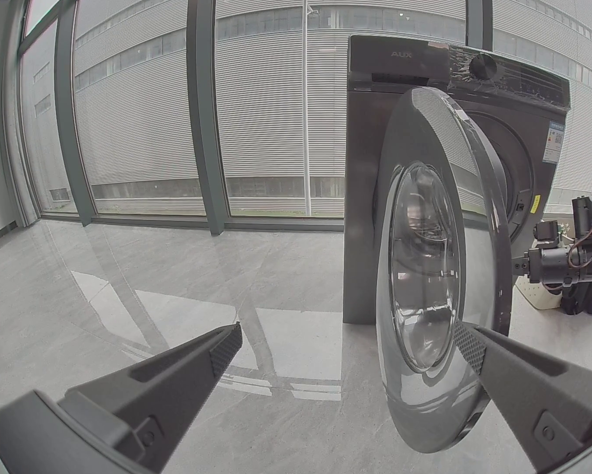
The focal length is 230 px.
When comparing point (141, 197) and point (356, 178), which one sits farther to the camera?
point (141, 197)

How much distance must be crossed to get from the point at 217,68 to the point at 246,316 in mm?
1264

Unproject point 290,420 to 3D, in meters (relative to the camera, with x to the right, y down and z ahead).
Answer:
(-0.033, 0.470, 0.508)

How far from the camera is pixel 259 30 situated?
0.92 meters

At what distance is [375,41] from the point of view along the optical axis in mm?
333

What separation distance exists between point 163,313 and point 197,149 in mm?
837

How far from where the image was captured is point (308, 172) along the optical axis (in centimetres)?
125.8

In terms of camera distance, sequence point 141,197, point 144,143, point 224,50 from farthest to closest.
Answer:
point 141,197, point 144,143, point 224,50

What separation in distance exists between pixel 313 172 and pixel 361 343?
912 millimetres

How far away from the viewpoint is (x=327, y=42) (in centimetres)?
89.0

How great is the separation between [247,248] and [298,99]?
845 millimetres

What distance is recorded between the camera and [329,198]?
1309 mm

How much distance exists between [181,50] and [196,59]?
246mm

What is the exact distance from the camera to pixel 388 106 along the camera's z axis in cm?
39.1

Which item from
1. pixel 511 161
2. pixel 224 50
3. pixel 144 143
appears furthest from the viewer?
pixel 144 143

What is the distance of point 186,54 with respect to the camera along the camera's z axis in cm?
93.4

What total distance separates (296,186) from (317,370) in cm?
97.8

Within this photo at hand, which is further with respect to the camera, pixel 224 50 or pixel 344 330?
pixel 224 50

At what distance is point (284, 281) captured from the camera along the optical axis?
0.99 metres

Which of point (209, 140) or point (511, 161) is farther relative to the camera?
point (209, 140)

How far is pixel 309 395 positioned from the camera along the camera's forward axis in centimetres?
56.4

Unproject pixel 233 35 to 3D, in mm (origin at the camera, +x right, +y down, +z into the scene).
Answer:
(-398, -1066, 959)

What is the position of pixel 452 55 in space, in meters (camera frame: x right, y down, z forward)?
(0.302, -0.368, 0.300)
